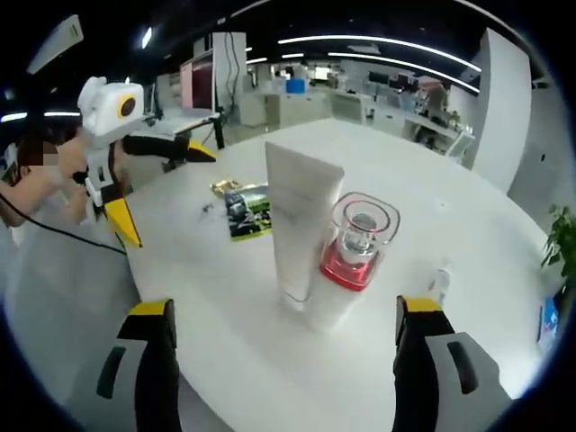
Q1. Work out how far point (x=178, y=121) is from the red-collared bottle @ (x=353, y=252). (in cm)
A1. 74 centimeters.

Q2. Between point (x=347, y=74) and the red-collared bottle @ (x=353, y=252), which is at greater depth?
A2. Point (x=347, y=74).

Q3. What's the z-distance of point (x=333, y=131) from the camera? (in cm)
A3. 81 centimeters.

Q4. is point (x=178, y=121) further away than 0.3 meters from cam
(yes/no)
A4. Yes.

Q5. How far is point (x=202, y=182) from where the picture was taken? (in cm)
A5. 47 centimeters.

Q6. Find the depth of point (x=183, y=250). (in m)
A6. 0.29 meters.

